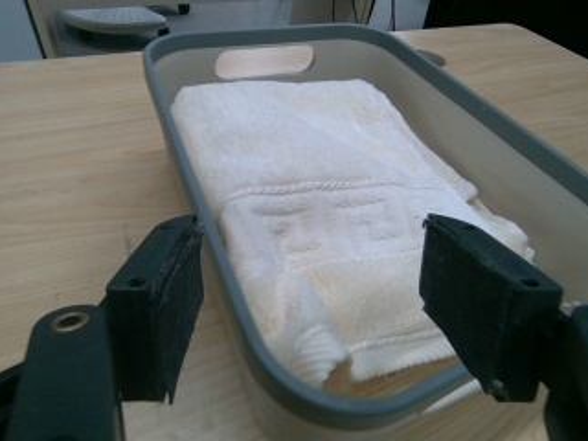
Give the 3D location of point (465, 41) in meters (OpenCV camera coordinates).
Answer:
(0.244, -0.256, 0.582)

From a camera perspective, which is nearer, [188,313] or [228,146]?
[188,313]

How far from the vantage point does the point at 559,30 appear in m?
1.095

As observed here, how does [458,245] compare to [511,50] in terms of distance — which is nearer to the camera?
[458,245]

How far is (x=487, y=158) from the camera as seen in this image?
0.257 metres

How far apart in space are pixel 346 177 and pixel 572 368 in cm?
16.2

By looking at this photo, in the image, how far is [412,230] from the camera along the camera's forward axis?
0.214 meters

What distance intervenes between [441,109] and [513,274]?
0.766 feet

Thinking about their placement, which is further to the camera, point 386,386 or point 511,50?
point 511,50

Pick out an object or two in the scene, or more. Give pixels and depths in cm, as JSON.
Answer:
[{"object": "towel", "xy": [313, 157], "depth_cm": 22.6}]

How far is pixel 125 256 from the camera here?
0.809 ft

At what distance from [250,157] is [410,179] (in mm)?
92

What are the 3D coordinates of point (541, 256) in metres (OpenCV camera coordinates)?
(0.141, 0.020, 0.235)

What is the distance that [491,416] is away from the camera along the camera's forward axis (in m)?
0.208

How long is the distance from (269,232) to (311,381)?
70 millimetres

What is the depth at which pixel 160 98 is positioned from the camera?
212 millimetres

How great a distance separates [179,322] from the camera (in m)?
0.080

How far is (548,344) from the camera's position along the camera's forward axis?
0.071 metres
